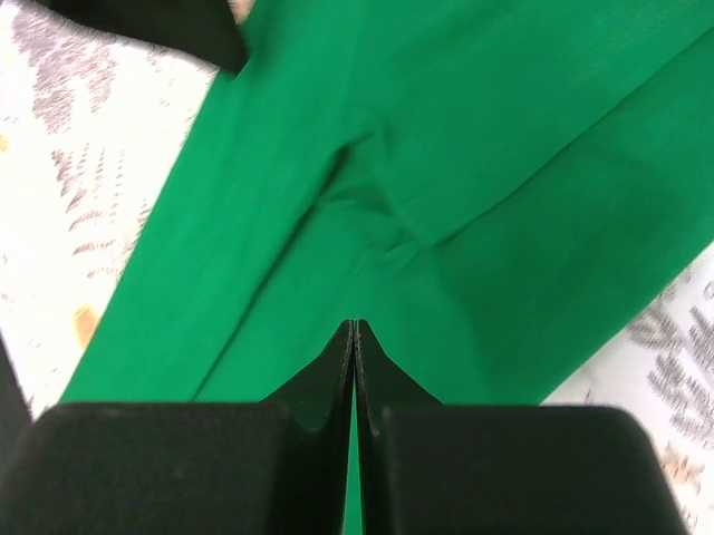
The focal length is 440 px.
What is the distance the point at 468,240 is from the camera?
0.634 ft

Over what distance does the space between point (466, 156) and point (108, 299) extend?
0.883ft

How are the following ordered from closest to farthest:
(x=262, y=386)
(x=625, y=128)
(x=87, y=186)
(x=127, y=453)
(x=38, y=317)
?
(x=127, y=453)
(x=625, y=128)
(x=262, y=386)
(x=87, y=186)
(x=38, y=317)

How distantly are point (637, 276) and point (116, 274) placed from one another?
313 mm

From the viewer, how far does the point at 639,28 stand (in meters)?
0.16

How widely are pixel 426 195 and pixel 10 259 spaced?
1.204ft

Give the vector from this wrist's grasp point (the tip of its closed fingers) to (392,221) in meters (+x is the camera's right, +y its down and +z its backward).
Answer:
(0.018, -0.044, -0.060)

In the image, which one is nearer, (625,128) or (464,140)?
(625,128)

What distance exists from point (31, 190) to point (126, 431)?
0.40 m

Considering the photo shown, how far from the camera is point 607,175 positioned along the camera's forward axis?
0.17 meters

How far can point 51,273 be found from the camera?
0.34 metres

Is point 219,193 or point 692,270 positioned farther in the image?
point 219,193

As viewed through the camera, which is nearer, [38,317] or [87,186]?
[87,186]

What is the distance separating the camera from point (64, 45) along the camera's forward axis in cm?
31.3

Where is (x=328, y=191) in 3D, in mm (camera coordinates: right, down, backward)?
(-15, -41, -223)

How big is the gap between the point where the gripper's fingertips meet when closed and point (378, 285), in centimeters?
6.9

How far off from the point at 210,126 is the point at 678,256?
23.7cm

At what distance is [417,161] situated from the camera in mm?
200

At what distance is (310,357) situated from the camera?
239mm

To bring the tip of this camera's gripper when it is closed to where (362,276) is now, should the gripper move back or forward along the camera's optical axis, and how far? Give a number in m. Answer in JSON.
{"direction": "forward", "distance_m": 0.070}

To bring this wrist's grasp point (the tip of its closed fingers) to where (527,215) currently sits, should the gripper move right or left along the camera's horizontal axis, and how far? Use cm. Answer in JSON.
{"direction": "right", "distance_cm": 7.2}

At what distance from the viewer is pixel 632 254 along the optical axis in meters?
0.17

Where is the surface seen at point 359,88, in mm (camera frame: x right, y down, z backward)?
(1, -88, -209)

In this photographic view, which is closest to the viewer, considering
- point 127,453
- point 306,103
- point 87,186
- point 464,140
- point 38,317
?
point 127,453

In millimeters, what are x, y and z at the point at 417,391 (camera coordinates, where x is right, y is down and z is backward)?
(12, 24, -87)

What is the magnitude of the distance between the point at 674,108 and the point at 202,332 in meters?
0.26

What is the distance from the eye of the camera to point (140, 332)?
29.9 centimetres
